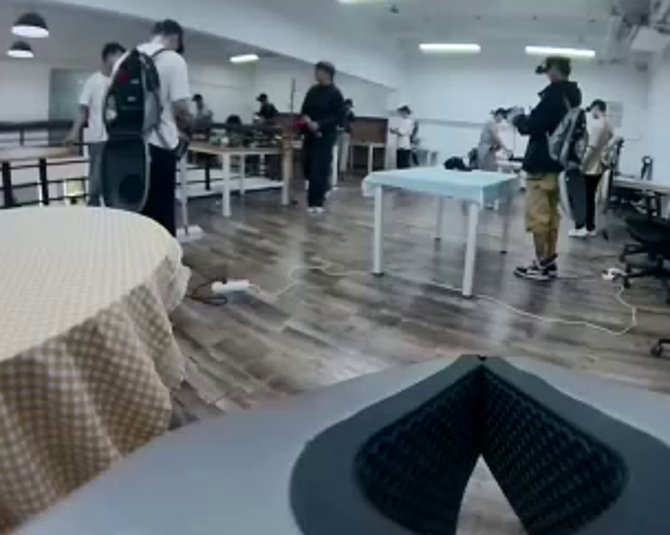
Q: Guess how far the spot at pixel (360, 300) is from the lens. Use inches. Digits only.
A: 85.2
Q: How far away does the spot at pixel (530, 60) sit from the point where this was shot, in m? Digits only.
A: 4.367
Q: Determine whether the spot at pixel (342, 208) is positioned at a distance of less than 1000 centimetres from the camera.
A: Yes.
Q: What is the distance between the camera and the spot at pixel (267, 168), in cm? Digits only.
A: 584.0
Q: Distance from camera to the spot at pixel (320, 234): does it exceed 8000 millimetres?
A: No.
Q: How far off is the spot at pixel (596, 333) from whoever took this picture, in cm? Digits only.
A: 151.6
